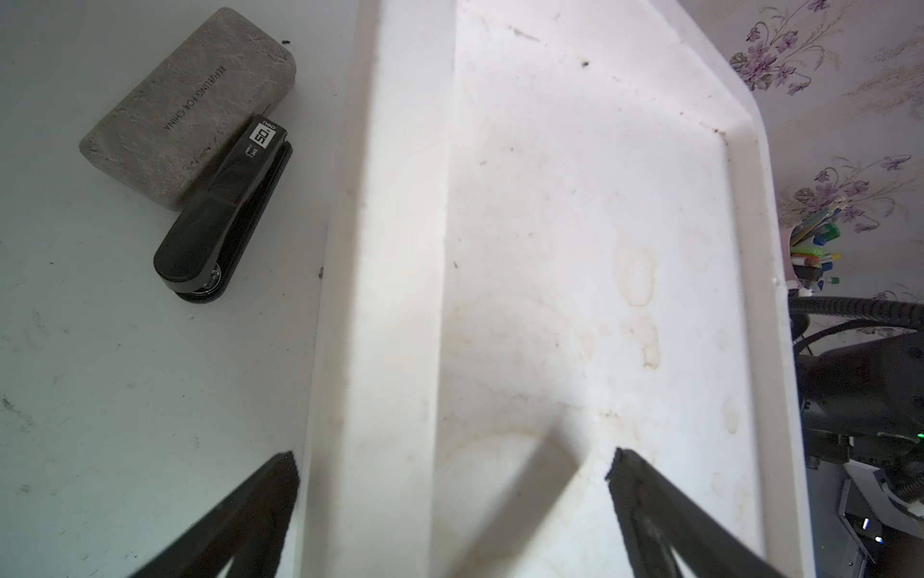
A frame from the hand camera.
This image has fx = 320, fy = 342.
Input: Looking at the picture, what's the actual width of the black stapler (centimeters)? Round it.
Output: 5 centimeters
Input: length the grey block please
[centimeters] Round it.
Output: 16 centimeters
